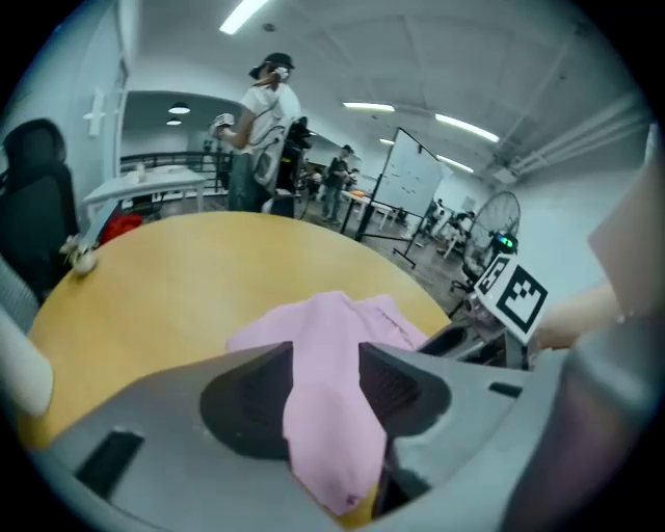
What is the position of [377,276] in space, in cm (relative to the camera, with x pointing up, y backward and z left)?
(-3.0, -41.8, -13.1)

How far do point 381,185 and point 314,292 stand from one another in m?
1.742

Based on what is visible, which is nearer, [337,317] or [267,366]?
[267,366]

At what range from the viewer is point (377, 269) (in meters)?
0.453

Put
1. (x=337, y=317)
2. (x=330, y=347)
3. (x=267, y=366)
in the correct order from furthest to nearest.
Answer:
(x=337, y=317) > (x=330, y=347) > (x=267, y=366)

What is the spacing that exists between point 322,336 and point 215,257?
290mm

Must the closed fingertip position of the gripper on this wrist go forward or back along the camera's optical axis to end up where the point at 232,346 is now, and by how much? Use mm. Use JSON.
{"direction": "forward", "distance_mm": 59}

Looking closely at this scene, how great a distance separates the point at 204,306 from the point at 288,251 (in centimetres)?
24.2

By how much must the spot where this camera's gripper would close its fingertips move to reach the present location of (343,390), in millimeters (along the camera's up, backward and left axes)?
(-95, -48, -8)

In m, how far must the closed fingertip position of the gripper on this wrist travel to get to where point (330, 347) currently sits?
0.115

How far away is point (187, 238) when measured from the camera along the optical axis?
0.331m

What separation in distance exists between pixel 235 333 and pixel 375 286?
311 mm

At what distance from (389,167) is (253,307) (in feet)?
6.224

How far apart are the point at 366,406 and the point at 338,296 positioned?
7.48 inches

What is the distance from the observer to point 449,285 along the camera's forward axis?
2.471 meters

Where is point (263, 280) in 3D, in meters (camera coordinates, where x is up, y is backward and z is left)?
(-0.027, -0.293, 0.131)

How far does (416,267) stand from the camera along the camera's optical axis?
264.9 cm

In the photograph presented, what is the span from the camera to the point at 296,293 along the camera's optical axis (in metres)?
0.288

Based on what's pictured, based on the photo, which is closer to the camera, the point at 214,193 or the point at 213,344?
the point at 213,344

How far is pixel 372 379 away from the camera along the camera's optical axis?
0.093 m

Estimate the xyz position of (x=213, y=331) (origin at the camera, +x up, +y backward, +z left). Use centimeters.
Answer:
(-9.2, -17.9, 16.2)

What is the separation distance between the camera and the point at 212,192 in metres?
2.916

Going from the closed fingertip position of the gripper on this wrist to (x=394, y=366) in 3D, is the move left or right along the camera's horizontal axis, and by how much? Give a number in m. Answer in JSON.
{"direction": "right", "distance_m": 0.028}

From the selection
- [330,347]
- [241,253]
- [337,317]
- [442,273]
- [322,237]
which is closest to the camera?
[330,347]

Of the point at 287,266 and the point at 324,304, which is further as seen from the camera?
the point at 287,266

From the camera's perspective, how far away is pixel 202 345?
6.20 inches

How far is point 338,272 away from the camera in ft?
1.259
